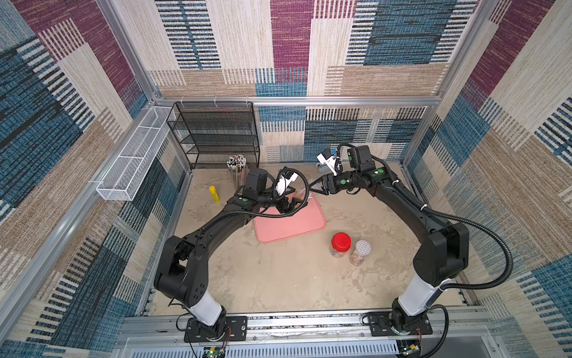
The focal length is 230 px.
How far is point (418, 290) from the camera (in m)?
0.573
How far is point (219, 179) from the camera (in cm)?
117.6
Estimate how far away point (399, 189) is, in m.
0.571
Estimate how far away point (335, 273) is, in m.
0.870
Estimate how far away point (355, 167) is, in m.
0.706
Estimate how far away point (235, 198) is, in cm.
66.5
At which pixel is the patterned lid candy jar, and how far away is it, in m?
(363, 248), 0.805 m
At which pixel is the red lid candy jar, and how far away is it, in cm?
(341, 242), 85.1 cm
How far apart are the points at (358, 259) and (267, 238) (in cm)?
37.0
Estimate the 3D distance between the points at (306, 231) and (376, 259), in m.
0.300
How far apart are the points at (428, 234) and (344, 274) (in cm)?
45.5
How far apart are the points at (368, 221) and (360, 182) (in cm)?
42.7
